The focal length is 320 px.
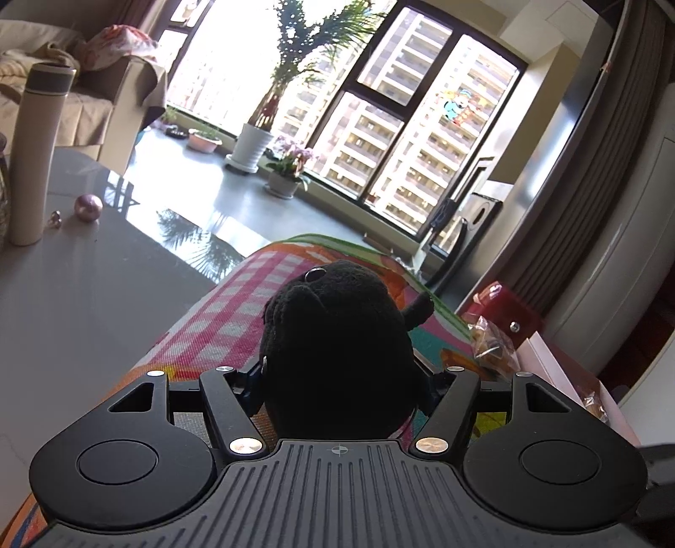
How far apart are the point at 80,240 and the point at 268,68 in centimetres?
303.3

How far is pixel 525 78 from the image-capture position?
208.5 centimetres

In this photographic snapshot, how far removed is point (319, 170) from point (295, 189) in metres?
0.477

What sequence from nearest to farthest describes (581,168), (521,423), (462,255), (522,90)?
(521,423), (581,168), (462,255), (522,90)

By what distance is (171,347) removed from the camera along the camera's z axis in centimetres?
18.9

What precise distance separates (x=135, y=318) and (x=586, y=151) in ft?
4.689

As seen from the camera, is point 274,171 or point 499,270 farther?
point 274,171

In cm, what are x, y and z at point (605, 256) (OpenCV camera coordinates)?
(96.5, -7.3, 83.1)

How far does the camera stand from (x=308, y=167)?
297.3 centimetres

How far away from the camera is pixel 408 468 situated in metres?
0.054

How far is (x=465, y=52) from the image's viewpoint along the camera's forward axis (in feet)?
7.481

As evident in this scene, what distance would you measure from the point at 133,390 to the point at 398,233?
290.4cm

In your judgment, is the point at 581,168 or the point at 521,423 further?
the point at 581,168

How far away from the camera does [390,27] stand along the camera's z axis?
89.87 inches

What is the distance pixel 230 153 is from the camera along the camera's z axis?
2.809 metres

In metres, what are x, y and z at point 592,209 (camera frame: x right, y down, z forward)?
(1.008, -0.266, 0.924)

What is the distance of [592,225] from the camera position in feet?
3.087
